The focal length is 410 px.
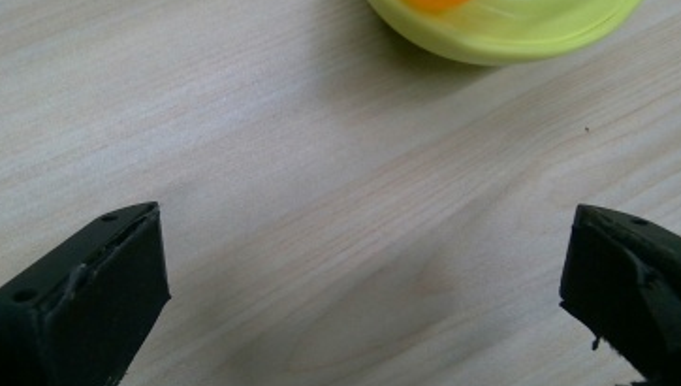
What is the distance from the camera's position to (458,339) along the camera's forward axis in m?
0.120

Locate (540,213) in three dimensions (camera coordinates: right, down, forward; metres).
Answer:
(0.063, 0.007, 0.131)

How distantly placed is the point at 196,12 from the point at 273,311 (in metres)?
0.099

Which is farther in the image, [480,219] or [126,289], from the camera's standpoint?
[480,219]

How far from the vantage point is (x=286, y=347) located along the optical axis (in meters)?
0.114

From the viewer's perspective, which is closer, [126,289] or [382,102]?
[126,289]

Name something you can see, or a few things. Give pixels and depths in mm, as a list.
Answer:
- toy (501, 14): 106 mm

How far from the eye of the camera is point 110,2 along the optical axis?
130mm

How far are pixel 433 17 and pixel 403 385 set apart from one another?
10.0 centimetres

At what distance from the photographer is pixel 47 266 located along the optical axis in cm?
6.3

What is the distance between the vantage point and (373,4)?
0.112 meters

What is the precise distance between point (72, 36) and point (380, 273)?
0.122 m

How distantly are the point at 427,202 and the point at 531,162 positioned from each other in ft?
0.123

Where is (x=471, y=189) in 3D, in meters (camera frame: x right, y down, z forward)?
(0.041, -0.001, 0.130)

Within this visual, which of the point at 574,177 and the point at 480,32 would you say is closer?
the point at 480,32

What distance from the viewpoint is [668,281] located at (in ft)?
0.225

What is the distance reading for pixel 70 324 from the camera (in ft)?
0.195

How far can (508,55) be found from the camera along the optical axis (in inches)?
4.34
